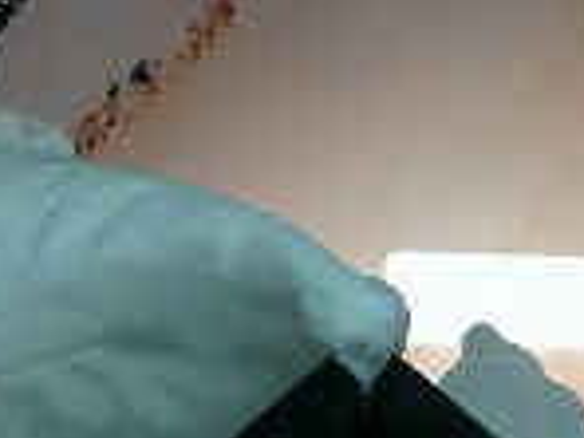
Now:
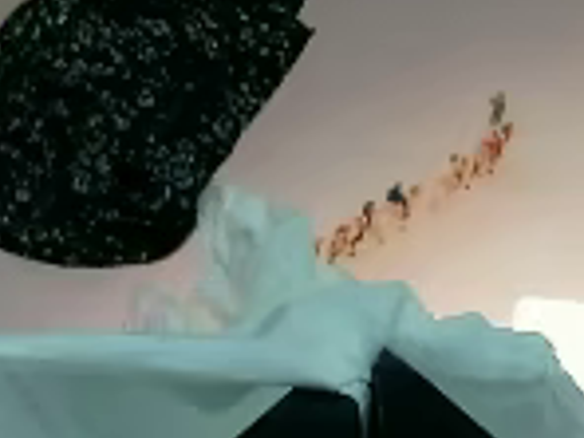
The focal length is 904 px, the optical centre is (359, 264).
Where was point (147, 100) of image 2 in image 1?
out of view
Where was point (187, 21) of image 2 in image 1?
out of view
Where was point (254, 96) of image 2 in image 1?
out of view
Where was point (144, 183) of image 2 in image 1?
out of view
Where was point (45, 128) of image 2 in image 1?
out of view
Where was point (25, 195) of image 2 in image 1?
out of view
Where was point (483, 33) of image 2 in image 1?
out of view
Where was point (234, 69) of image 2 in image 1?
out of view
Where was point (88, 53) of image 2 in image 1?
out of view
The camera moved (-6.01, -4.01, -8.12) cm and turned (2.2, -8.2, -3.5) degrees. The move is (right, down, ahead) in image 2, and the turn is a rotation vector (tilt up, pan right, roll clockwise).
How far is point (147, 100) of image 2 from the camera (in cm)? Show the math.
In image 1: out of view, so can't triangulate
Depth ≈ 76.8 cm
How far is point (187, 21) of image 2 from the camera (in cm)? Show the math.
In image 1: out of view, so can't triangulate
Depth ≈ 79.5 cm
